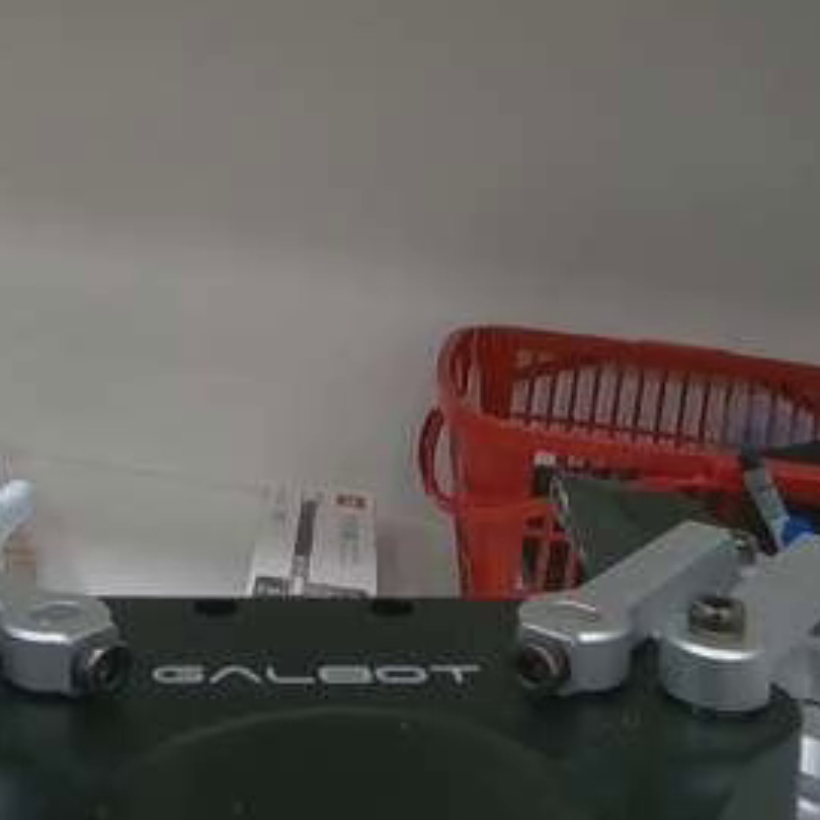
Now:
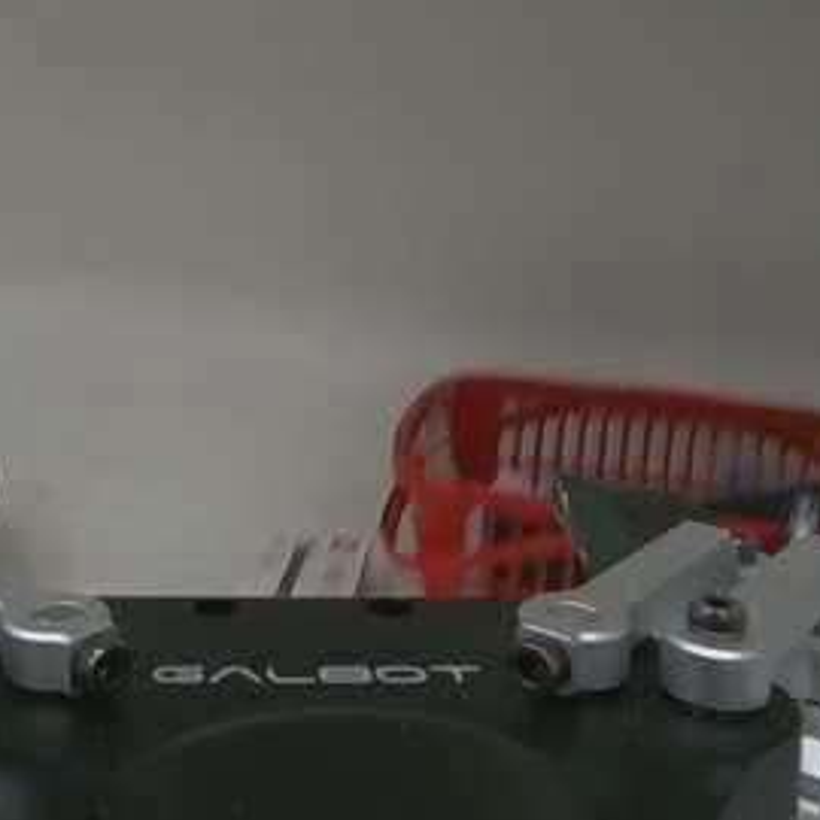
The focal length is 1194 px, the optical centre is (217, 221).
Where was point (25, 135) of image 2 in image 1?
[10, 60]
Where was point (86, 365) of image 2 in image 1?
[65, 311]
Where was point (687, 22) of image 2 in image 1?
out of view
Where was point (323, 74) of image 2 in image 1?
[342, 8]
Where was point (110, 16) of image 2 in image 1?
out of view
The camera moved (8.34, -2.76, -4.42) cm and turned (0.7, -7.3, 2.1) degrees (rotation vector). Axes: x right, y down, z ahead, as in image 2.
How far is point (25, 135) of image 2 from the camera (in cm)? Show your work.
Same point in image 1: (10, 60)
Lens distortion: small
Corrected for the turn = (10, 60) rotated by (-0.7, 7.3, -2.1) degrees = (159, 82)
Disparity in x = 159 - 25 = 134 px
Pixels from centre = 159 - 217 = -58 px
Depth = (focal length * move right - pixels from centre * move ahead) / disparity = (1194 * 8.34 - (-58) * (-4.42)) / 134 = (9957.96 - 256.36) / 134 = 9701.6 / 134 = 72.4 cm
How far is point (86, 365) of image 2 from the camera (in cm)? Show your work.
Same point in image 1: (65, 311)
Lens distortion: small
Corrected for the turn = (65, 311) rotated by (-0.7, 7.3, -2.1) degrees = (221, 328)
Disparity in x = 221 - 86 = 135 px
Pixels from centre = 221 - 217 = 4 px
Depth = (focal length * move right - pixels from centre * move ahead) / disparity = (1194 * 8.34 - 4 * (-4.42)) / 135 = (9957.96 - (-17.68)) / 135 = 9975.64 / 135 = 73.9 cm
